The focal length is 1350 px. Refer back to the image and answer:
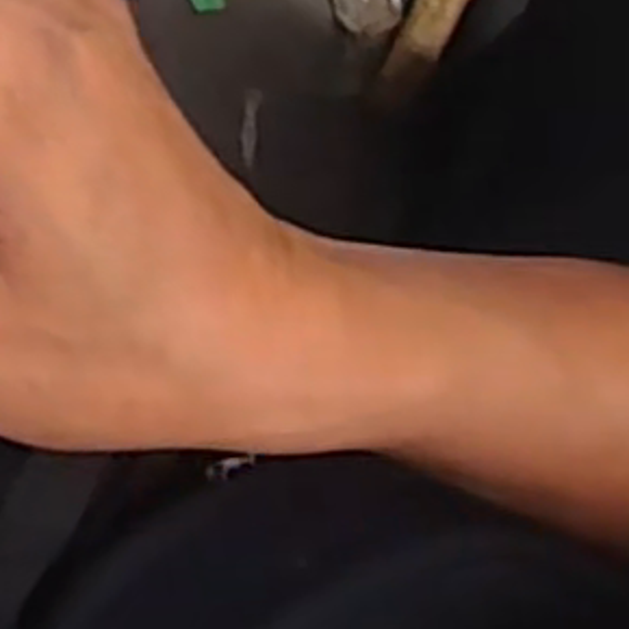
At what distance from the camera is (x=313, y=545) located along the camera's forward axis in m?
0.41

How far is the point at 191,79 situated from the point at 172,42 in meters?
0.03

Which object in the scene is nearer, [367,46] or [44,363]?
[44,363]

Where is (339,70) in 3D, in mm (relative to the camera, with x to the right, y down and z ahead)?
(16, -159, 875)

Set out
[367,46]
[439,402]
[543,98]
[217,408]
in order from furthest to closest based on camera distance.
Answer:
[367,46]
[543,98]
[439,402]
[217,408]

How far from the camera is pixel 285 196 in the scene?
0.88 metres

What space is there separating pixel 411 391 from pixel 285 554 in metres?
0.13

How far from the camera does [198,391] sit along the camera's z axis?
26.2 centimetres

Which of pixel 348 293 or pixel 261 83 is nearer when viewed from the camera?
pixel 348 293

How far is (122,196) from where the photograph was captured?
24.1cm

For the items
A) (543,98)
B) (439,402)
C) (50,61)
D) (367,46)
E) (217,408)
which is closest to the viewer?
(50,61)

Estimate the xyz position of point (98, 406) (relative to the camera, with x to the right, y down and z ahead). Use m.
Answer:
(-0.040, 0.017, 0.254)

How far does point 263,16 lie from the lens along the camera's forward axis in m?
0.88

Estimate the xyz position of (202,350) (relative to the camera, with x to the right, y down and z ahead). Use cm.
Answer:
(-2.1, 0.7, 26.0)

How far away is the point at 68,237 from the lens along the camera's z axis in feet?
0.78

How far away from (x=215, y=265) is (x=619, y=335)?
130 mm

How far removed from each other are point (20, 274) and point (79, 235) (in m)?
0.01

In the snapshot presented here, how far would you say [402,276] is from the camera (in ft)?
1.01

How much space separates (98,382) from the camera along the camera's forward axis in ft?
0.83

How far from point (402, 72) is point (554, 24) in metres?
0.30

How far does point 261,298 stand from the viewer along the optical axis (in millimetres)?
268

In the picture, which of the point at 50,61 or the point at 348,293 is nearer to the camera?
the point at 50,61

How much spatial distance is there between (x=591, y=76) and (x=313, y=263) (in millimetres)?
318
